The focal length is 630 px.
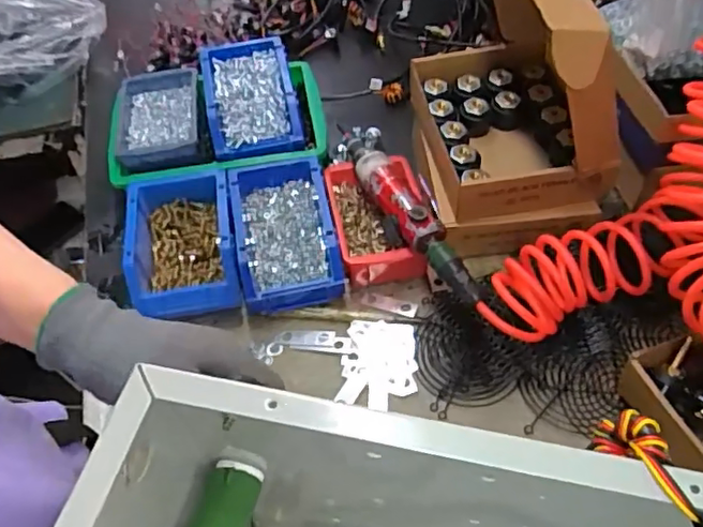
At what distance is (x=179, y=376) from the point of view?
0.27 meters

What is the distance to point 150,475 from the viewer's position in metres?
0.35

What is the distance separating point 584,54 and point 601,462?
0.37 metres

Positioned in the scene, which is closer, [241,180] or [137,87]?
[241,180]

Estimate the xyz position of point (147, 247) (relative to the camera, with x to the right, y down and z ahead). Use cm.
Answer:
(-22.3, -1.7, 69.5)

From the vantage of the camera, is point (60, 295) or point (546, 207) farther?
point (546, 207)

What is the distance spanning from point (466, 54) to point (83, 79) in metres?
0.56

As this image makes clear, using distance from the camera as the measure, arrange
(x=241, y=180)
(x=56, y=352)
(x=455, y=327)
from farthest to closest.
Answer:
(x=241, y=180) → (x=455, y=327) → (x=56, y=352)

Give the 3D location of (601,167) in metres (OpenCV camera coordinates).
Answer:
(0.253, -0.097, 0.620)

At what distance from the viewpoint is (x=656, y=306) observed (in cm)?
60.5

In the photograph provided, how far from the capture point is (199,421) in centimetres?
36.3

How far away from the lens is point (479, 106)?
0.71 m

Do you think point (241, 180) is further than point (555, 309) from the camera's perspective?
Yes

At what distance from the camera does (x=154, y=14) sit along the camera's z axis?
3.248ft

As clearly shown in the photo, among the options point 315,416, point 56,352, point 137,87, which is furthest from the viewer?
point 137,87

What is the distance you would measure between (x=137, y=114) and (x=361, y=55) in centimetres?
35.0

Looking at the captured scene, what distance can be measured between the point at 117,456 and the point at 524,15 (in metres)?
0.64

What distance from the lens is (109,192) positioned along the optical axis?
0.78m

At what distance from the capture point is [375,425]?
253 mm

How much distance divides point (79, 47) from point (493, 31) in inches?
22.56

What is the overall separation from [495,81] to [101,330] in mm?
552

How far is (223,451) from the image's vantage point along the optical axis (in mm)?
360

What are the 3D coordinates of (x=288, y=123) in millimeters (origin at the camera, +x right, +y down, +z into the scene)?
(-70, -158, 708)
